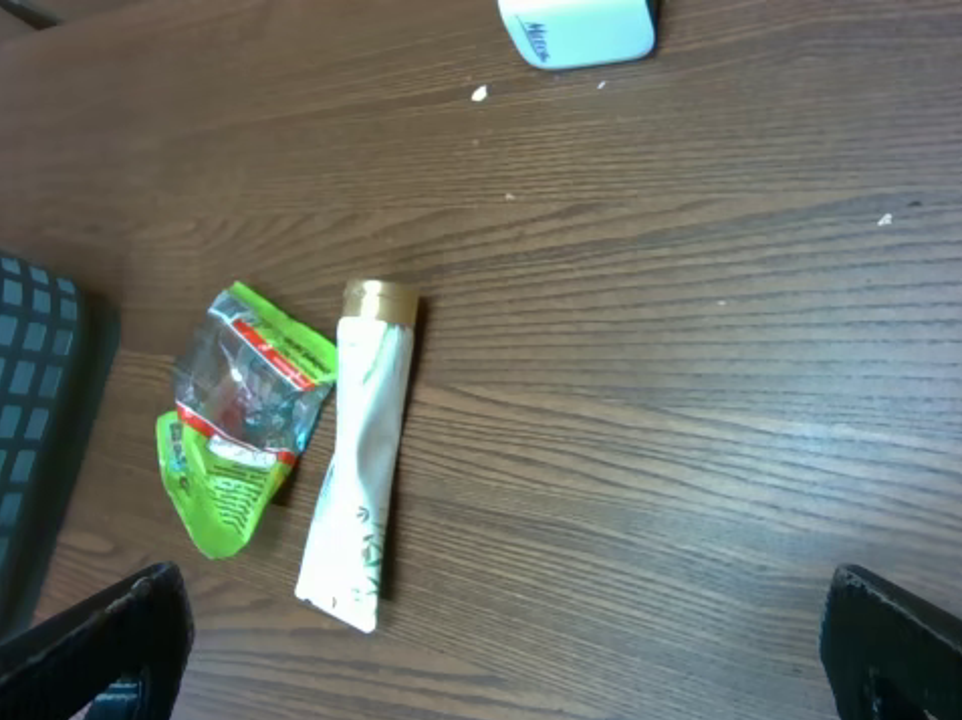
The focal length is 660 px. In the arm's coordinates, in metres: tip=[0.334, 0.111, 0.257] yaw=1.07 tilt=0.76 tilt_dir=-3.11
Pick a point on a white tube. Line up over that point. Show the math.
White tube: at (339, 575)
Spot straight below the gripper: (731, 529)
Error right in the picture ≈ -0.229 m
Error up in the picture ≈ -0.034 m
Picture right, in the arm's axes = (cos(yaw), sin(yaw)) = (cos(1.07), sin(1.07)) = (0.480, 0.877)
Picture up, in the arm's axes = (-sin(yaw), cos(yaw)) = (-0.877, 0.480)
Move = error right * picture right + error up * picture up = -0.229 * (0.480, 0.877) + (-0.034) * (-0.877, 0.480) = (-0.080, -0.217) m
Goal = tip + move = (0.334, 0.111) + (-0.080, -0.217) = (0.254, -0.106) m
Length of the move = sqrt((-0.080)^2 + (-0.217)^2) = 0.231 m
Lined up before moving (within 0.02 m)? 0.231 >= 0.02, so no
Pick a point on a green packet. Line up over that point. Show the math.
Green packet: at (255, 376)
Spot straight below the gripper: (731, 529)
Error right in the picture ≈ -0.310 m
Error up in the picture ≈ 0.096 m
Picture right, in the arm's axes = (cos(yaw), sin(yaw)) = (cos(1.07), sin(1.07)) = (0.480, 0.877)
Picture up, in the arm's axes = (-sin(yaw), cos(yaw)) = (-0.877, 0.480)
Move = error right * picture right + error up * picture up = -0.310 * (0.480, 0.877) + 0.096 * (-0.877, 0.480) = (-0.233, -0.226) m
Goal = tip + move = (0.334, 0.111) + (-0.233, -0.226) = (0.101, -0.115) m
Length of the move = sqrt((-0.233)^2 + (-0.226)^2) = 0.325 m
Lined up before moving (within 0.02 m)? 0.325 >= 0.02, so no
